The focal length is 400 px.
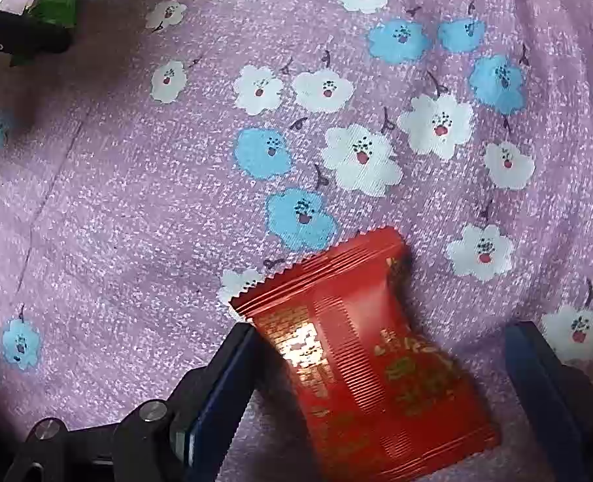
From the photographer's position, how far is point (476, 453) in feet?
0.326

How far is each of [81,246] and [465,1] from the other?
177 millimetres

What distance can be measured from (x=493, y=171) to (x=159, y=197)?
11.5 cm

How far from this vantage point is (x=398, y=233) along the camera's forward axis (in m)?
0.116

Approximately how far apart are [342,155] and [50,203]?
12.7 cm

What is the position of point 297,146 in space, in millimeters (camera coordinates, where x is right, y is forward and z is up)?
(0, 131, 31)

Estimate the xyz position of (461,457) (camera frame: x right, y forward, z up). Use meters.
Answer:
(0.045, 0.100, -0.065)

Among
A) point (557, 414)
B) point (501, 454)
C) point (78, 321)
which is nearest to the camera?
point (557, 414)

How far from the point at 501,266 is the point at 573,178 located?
4.0cm

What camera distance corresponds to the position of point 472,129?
0.389 feet

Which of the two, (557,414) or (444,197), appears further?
(444,197)

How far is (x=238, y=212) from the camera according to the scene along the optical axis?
0.132 metres

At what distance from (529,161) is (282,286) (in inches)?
3.48

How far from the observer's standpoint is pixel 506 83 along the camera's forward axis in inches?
4.62

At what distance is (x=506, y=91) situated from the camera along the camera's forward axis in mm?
117

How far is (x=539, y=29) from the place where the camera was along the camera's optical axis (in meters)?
0.117

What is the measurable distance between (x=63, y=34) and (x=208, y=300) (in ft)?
0.511

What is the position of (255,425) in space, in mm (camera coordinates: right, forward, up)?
(-15, 121, -59)

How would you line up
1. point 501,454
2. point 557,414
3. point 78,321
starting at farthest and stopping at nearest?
point 78,321 > point 501,454 > point 557,414

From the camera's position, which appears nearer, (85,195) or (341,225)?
(341,225)

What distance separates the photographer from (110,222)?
0.467 ft

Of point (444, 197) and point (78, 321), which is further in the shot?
point (78, 321)

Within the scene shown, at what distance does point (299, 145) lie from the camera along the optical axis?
5.14 inches
